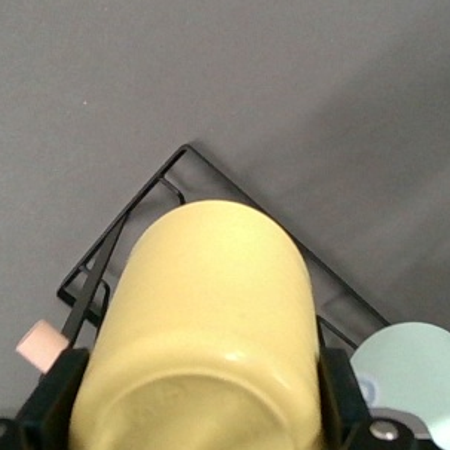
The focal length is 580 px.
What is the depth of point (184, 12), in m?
0.35
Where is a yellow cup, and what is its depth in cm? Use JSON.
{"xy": [198, 416], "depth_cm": 13.0}
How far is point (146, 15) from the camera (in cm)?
34.6
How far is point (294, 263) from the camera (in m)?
0.19
